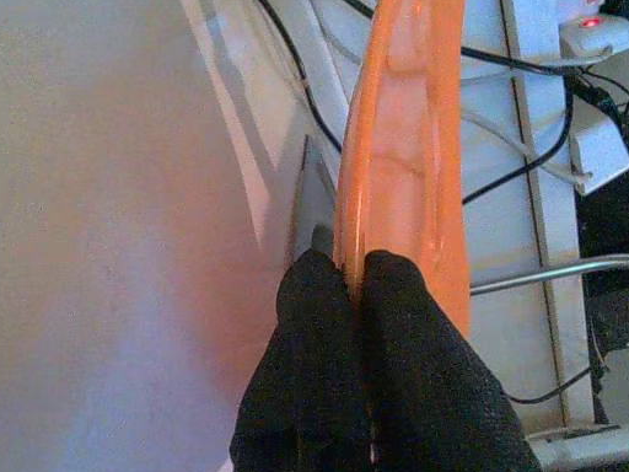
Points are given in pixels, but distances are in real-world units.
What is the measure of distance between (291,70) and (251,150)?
6.94 inches

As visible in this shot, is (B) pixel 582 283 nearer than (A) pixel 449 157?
No

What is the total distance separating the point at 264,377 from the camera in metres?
0.068

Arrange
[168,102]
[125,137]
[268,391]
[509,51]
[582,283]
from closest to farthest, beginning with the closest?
1. [268,391]
2. [125,137]
3. [168,102]
4. [509,51]
5. [582,283]

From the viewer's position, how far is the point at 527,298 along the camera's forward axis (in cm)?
65.2

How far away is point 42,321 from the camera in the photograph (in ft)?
0.390

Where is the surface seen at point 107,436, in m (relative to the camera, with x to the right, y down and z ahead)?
(-0.055, 0.053, 0.128)

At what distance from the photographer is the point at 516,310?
66.9 centimetres

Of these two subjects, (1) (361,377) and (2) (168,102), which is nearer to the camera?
(1) (361,377)

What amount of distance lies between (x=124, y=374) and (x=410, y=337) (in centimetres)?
10.0

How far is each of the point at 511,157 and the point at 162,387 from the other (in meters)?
0.465

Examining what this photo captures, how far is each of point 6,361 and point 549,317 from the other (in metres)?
0.669

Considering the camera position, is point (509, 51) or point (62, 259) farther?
point (509, 51)

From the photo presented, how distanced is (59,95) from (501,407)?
14.4cm

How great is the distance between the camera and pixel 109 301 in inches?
5.62

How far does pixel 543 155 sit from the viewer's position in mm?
447

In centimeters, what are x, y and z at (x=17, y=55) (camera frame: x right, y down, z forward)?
(-8.1, -4.9, 13.4)

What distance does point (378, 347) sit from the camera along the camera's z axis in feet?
0.240

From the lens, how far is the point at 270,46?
394 millimetres

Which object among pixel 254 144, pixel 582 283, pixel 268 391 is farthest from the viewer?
pixel 582 283

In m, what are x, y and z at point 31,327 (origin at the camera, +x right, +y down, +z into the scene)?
(-0.067, 0.022, 0.116)

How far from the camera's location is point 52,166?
0.136m

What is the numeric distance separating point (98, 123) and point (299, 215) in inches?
8.27
